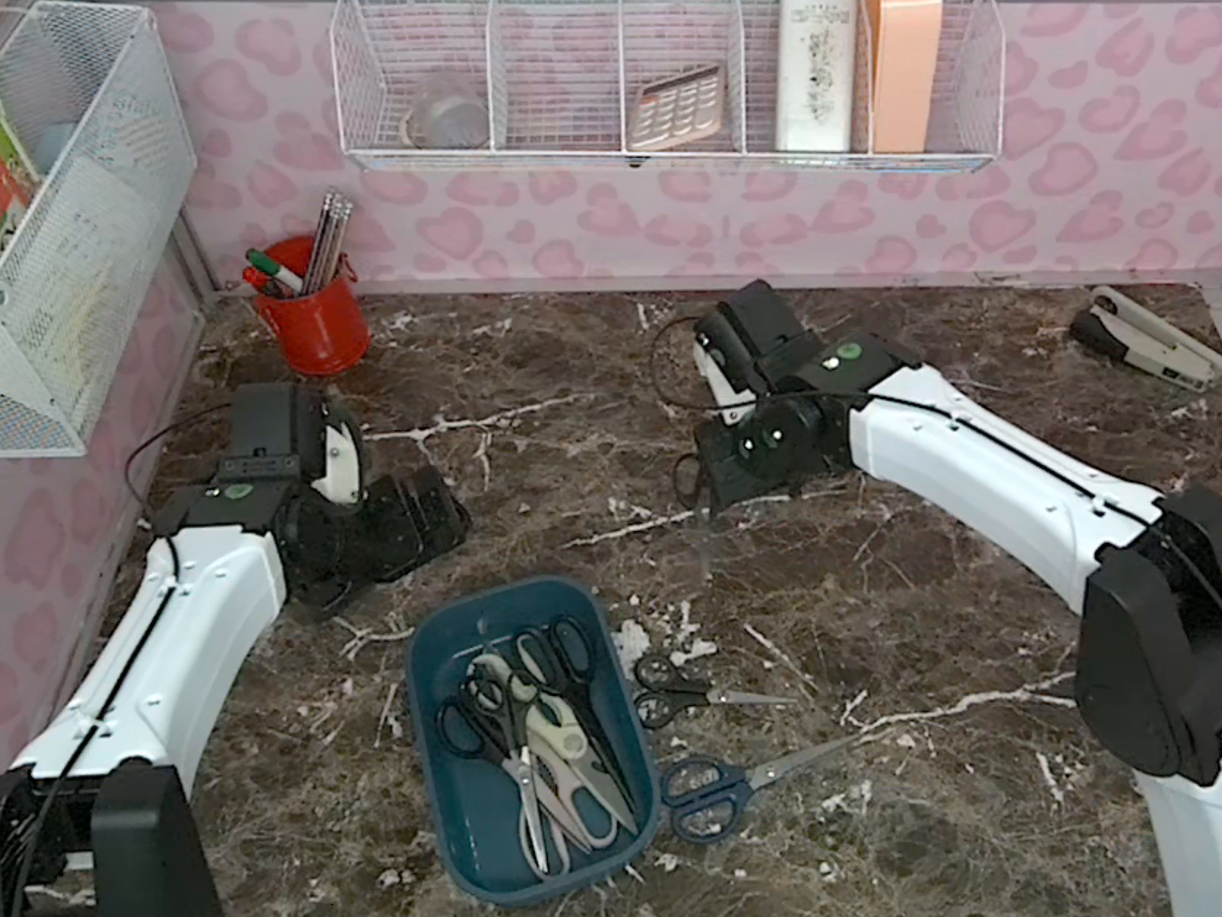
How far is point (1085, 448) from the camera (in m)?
1.094
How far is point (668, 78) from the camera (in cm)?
102.2
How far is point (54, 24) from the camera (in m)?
0.923
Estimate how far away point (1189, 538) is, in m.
0.573
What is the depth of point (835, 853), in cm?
84.7
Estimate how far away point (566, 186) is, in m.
1.175
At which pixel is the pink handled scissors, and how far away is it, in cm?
(588, 815), 85.7 cm
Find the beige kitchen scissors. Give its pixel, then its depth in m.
(541, 711), 0.900 m
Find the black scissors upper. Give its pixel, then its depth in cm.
(559, 655), 92.9 cm
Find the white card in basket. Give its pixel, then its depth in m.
(817, 40), 0.936 m
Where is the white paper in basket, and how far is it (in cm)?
(76, 246), 87.4 cm
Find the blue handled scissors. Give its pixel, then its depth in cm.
(702, 794), 86.7 cm
